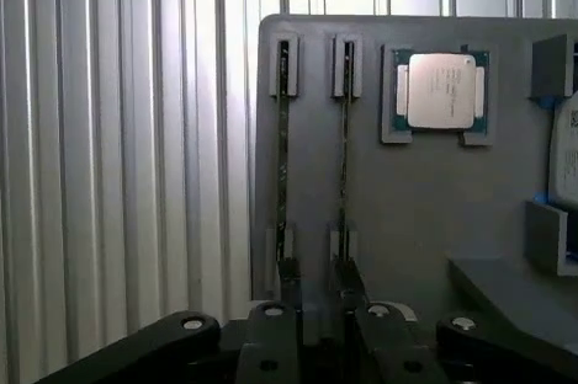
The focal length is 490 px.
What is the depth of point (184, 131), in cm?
30.3
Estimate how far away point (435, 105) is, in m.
0.272
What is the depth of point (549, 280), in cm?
28.6
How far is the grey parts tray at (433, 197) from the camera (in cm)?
29.2
